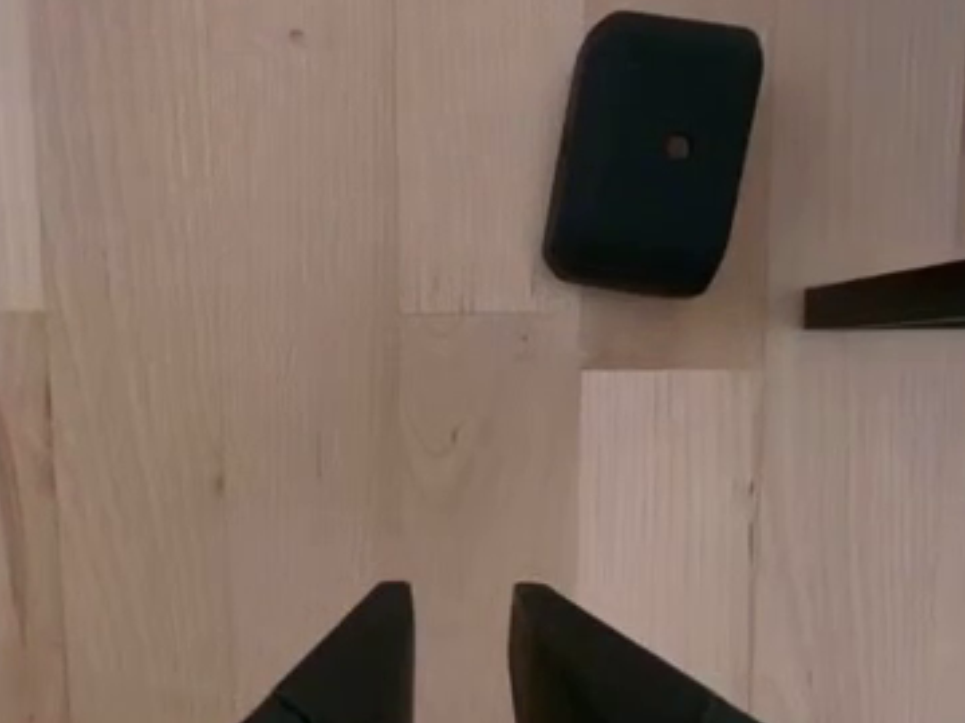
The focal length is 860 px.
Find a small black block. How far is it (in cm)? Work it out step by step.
Pixel: (666, 73)
Opposite edges: (564, 139), (741, 169)
Apparent span = sqrt((741 - 564)^2 + (169 - 139)^2) = 180 px
Actual span: about 4.1 cm
Depth = focal length * actual span / apparent span = 860 * 4.1 / 180 = 19.6 cm
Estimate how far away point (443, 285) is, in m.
0.226
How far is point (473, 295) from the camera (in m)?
0.226
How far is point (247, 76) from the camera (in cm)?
22.0
